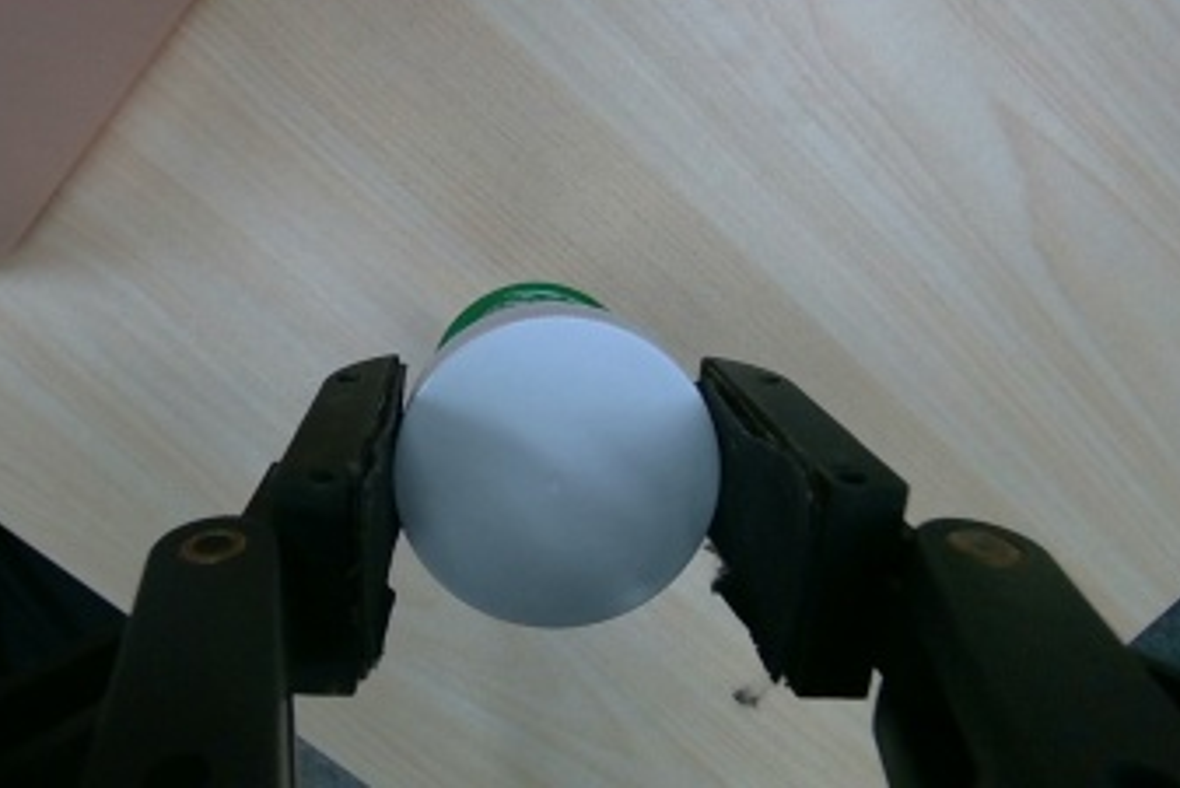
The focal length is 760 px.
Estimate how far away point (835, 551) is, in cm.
6.7
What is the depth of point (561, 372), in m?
0.075
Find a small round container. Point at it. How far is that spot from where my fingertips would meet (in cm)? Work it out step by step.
Where the fingertips would meet: pixel (542, 411), depth ≈ 11.2 cm
Small round container: pixel (558, 450), depth ≈ 7.6 cm
Ahead = object depth − fingertip depth = 7.6 − 11.2 = -3.6 cm
Right of the fingertips ≈ -0.1 cm
Down from the fingertips ≈ 0.2 cm
Distance = √(ahead² + right² + down²) = √((-3.6)² + (-0.1)² + 0.2²) = 3.6 cm
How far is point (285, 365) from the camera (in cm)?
20.1
